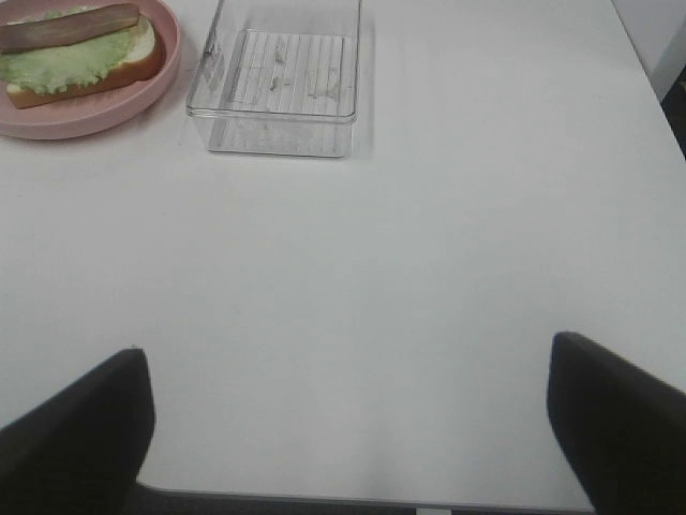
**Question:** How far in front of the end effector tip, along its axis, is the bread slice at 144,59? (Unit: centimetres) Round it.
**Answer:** 41

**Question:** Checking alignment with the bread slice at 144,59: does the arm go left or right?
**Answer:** left

